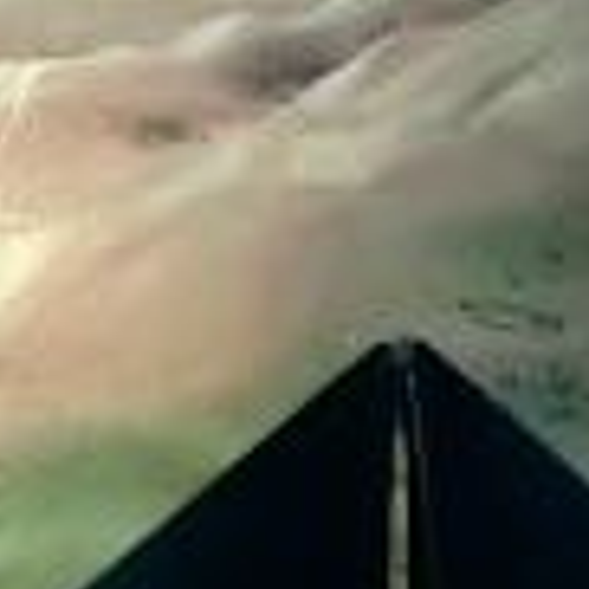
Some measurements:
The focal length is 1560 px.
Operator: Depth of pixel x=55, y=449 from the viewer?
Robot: 342mm
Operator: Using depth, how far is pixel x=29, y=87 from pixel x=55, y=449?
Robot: 82mm
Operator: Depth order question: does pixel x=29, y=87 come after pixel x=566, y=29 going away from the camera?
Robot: Nope
